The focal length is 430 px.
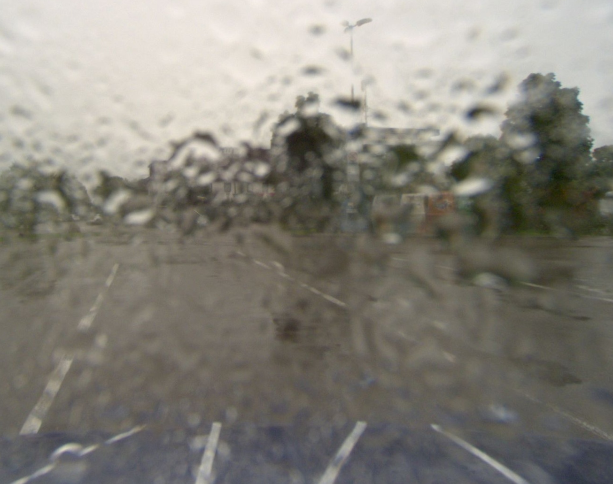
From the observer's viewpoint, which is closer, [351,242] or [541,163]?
[351,242]

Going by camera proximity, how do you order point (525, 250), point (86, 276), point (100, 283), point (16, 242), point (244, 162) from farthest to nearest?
point (244, 162)
point (16, 242)
point (525, 250)
point (86, 276)
point (100, 283)

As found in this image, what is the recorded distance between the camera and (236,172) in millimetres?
68768

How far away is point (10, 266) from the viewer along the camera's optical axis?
35.1 ft

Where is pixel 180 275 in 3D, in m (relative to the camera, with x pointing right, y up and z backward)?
(-3.01, -0.80, -9.70)

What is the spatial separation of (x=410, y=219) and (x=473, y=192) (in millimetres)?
3164

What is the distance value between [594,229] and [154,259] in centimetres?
1797

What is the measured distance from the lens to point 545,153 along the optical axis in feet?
66.5

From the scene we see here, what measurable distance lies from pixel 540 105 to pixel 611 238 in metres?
6.38

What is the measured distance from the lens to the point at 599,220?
65.8ft

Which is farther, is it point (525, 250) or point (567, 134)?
point (567, 134)

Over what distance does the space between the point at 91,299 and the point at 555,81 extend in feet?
72.6

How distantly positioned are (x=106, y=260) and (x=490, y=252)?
14.2 metres

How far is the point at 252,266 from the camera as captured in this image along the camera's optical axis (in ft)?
37.9

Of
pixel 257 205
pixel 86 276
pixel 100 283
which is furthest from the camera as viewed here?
pixel 257 205

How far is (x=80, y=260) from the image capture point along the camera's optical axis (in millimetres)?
12538

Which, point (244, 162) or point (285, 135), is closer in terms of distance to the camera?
point (285, 135)

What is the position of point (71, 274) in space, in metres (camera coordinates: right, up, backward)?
(-5.91, -0.85, -9.82)

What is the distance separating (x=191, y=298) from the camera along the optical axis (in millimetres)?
7402

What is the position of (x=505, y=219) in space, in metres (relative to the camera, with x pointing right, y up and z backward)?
(6.72, 0.85, -16.97)

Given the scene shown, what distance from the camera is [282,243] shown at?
1801 cm

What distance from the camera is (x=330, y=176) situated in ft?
77.7

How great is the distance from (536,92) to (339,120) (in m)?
8.41
